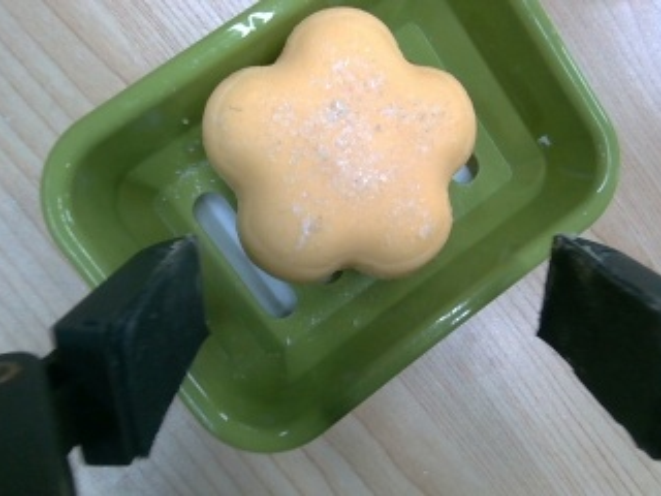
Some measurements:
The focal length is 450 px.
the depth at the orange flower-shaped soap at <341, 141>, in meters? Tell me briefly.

0.079m from the camera.

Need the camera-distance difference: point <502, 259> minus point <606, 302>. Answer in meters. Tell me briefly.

Roughly 0.032m farther from the camera.

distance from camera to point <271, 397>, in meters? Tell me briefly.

About 0.115m from the camera.

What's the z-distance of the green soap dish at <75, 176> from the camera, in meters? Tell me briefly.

The depth is 0.098m.

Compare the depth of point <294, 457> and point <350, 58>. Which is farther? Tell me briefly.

Point <294, 457> is deeper.

